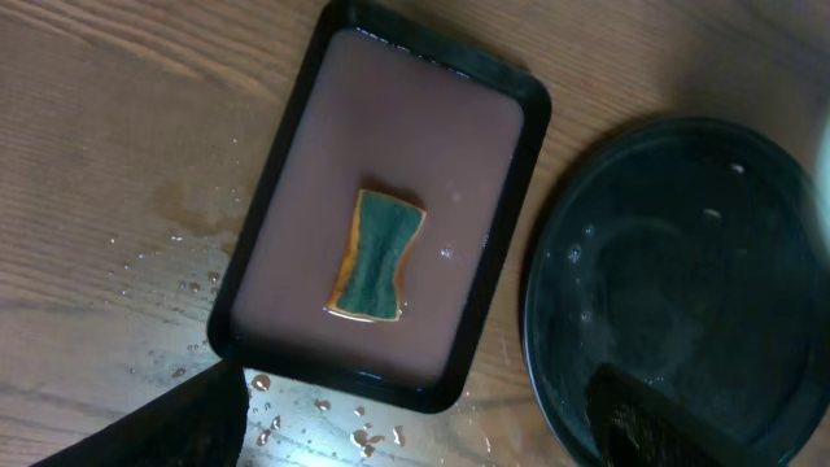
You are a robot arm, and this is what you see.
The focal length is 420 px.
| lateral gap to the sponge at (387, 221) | 2.3 centimetres left |
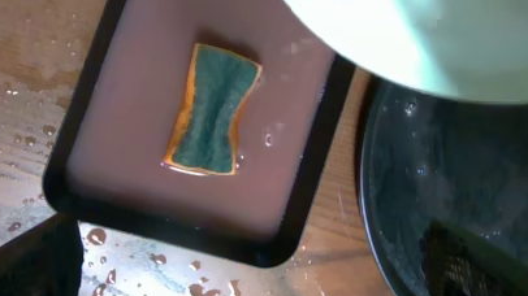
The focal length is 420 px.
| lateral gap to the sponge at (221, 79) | 2.3 centimetres left |
